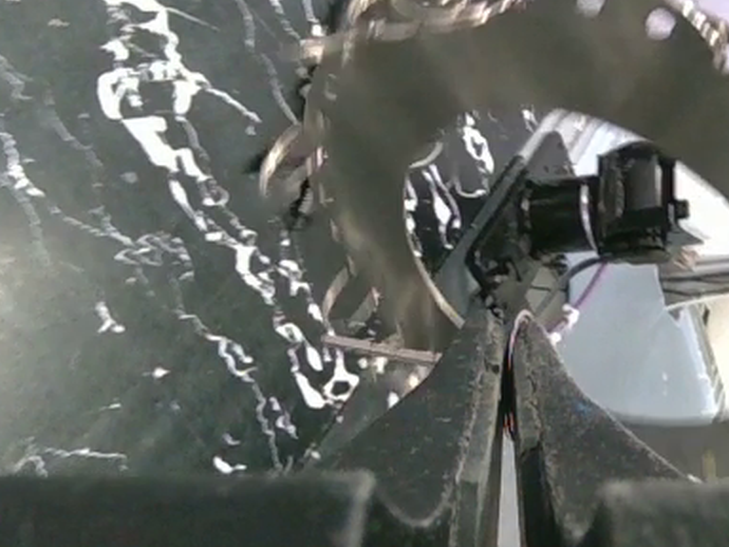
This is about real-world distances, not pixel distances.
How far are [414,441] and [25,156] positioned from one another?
11.74 inches

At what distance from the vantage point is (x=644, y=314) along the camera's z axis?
0.875 m

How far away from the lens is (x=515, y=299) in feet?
2.068

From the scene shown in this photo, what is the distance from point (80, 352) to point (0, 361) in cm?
3.2

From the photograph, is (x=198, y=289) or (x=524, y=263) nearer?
(x=198, y=289)

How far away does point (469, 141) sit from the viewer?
0.614 m

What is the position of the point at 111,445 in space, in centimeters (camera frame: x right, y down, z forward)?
(-10.2, 7.0, 36.7)

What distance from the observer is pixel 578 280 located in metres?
0.742

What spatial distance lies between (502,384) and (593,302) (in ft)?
2.257

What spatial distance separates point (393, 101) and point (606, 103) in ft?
0.126

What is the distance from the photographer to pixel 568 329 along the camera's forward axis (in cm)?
71.6

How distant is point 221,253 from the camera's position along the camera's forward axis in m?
0.419

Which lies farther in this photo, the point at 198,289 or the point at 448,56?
the point at 198,289

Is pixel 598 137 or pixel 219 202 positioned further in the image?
pixel 598 137

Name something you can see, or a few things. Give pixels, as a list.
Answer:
- keyring [678,84]

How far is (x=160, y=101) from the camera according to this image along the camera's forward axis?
39.7cm

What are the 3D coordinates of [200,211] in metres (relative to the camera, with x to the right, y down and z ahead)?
(-0.076, -0.030, 0.411)

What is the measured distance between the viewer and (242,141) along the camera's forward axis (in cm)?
43.5
